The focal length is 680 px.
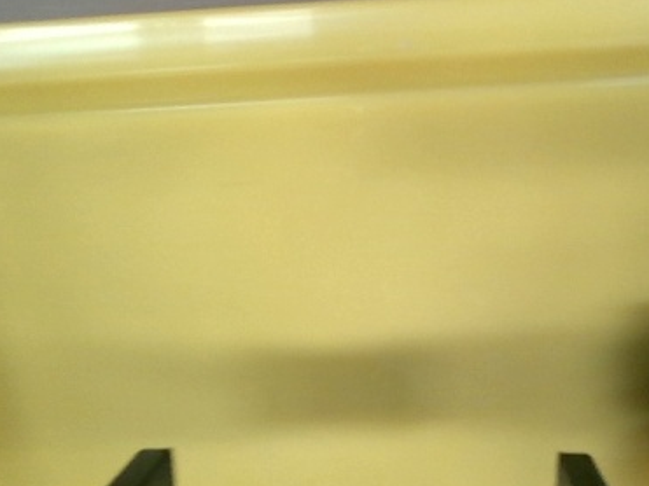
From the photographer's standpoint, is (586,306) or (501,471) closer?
(586,306)

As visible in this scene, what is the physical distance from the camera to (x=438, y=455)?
0.734 feet

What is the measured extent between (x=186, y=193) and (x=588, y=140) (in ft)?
0.39

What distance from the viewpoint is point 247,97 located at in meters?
0.20

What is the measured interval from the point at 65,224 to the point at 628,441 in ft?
0.63

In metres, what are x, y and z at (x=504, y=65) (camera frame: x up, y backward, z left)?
(0.047, -0.174, -0.048)

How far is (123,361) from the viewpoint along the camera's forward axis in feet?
0.75

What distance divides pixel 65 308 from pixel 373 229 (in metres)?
0.10

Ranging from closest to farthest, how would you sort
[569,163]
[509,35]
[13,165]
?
1. [509,35]
2. [569,163]
3. [13,165]

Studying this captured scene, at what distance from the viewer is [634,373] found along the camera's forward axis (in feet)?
0.68

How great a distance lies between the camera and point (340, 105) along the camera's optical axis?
19.5 cm

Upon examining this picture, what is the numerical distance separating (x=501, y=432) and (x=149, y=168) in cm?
13.9

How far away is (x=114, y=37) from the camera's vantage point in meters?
0.17

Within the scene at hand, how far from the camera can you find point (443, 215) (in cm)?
20.0

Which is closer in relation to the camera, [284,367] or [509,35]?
[509,35]

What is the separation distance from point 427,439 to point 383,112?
108mm

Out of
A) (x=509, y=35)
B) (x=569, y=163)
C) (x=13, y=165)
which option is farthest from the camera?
(x=13, y=165)

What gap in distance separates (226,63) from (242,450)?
0.13 m

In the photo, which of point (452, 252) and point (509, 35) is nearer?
point (509, 35)

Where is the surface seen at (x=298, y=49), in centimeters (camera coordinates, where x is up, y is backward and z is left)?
(4.8, -17.0, 0.6)

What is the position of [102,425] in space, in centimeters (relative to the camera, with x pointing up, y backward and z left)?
(-6.0, -23.7, 7.2)

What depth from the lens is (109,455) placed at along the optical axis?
0.24 m

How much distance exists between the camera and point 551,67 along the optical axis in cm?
17.6
